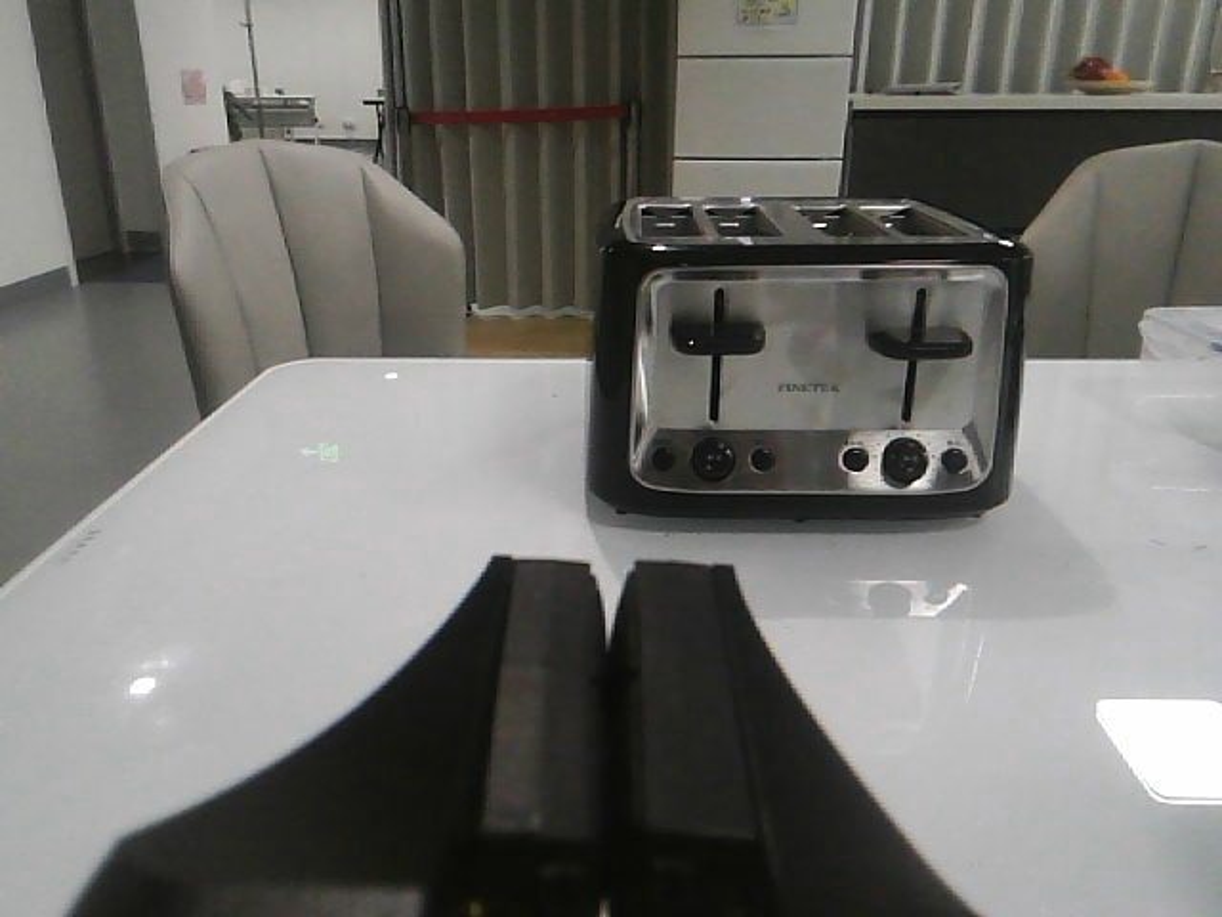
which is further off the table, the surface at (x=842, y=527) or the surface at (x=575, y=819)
The surface at (x=575, y=819)

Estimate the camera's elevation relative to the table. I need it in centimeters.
26.2 centimeters

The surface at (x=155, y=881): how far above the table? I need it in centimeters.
21.5 centimeters

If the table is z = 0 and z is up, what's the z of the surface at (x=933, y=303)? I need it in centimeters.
14.2 centimeters

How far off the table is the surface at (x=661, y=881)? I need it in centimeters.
20.6 centimeters

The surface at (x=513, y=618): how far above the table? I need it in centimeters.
20.7 centimeters

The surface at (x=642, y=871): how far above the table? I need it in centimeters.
20.6 centimeters

